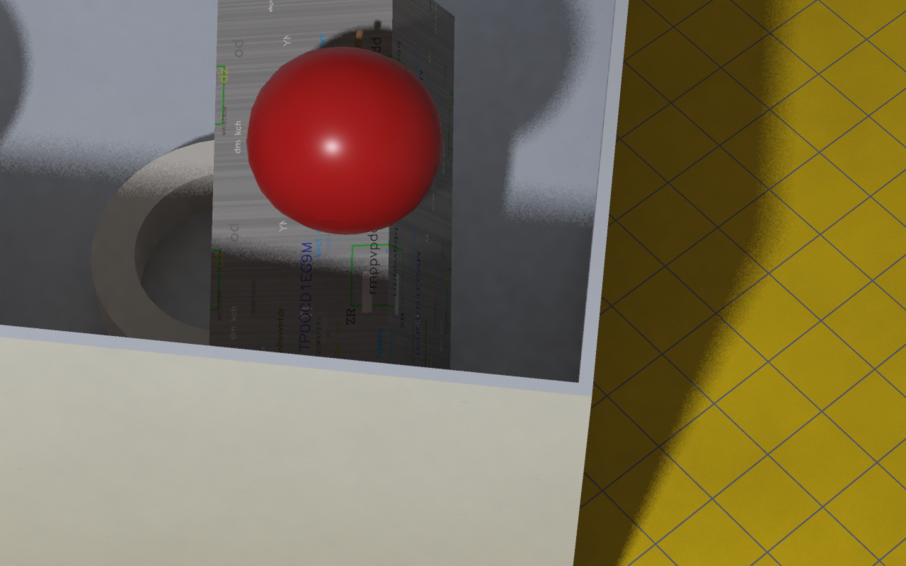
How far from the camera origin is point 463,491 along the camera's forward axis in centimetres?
69.7

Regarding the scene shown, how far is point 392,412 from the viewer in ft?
2.168

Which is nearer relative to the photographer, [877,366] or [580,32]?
[877,366]

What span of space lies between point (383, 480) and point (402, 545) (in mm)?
43

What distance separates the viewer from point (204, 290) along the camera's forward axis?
0.918m

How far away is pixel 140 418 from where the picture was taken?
0.681 meters

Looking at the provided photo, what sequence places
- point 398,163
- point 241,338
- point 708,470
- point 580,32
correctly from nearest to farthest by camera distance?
1. point 398,163
2. point 241,338
3. point 708,470
4. point 580,32

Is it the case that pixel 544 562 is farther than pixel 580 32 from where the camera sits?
No

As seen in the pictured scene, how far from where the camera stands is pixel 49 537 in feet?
2.485

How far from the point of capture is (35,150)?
3.135 ft

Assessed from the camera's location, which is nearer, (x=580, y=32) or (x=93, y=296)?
(x=93, y=296)

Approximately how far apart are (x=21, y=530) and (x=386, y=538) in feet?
0.408

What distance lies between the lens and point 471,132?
96.2 centimetres

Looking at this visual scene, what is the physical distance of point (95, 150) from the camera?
37.62 inches

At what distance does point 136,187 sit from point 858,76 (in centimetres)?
31.4

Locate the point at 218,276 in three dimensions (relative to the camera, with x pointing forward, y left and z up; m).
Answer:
(0.796, 0.082, 0.002)

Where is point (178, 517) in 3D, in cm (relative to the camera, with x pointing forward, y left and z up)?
(73.4, 8.9, -7.6)

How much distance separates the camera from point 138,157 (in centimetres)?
95.4

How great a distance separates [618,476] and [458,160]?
16.0 centimetres

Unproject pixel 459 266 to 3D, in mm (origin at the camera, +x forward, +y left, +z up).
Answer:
(925, -3, 7)

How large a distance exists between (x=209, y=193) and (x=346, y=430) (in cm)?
27.7

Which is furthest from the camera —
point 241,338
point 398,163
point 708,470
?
point 708,470

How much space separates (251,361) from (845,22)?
44.3 centimetres
